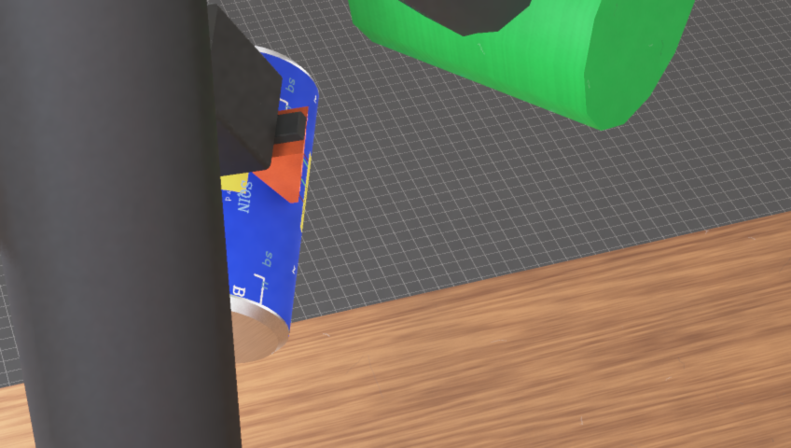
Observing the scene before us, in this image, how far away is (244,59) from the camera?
2.382ft

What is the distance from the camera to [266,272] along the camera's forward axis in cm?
76.9

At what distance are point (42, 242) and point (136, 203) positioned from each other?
27 millimetres

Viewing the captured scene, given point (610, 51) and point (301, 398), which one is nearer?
point (610, 51)

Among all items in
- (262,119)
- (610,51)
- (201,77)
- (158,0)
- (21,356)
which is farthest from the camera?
(262,119)

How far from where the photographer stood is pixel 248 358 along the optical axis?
800mm

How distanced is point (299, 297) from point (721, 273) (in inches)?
38.15

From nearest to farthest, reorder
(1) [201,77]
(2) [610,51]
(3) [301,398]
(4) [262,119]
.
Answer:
(1) [201,77]
(2) [610,51]
(4) [262,119]
(3) [301,398]

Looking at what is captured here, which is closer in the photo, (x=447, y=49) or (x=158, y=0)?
(x=158, y=0)

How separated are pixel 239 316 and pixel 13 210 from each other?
0.30m

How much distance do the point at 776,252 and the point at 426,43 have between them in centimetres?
51.6

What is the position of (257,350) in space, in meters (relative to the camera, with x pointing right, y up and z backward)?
(-0.057, -0.052, -0.791)

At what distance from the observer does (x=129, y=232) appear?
1.535 ft

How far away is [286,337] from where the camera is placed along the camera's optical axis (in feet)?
2.58

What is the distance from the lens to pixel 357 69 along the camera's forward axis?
2.27 m

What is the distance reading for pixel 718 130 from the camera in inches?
86.01

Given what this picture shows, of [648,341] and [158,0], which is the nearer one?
[158,0]

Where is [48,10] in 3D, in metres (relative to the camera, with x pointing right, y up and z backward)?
(-0.076, 0.047, -0.423)

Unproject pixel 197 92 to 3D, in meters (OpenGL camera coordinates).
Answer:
(-0.047, 0.031, -0.460)

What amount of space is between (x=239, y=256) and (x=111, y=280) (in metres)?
0.29

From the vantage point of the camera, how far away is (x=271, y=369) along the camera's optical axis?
98.2 centimetres

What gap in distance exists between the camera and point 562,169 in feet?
6.99
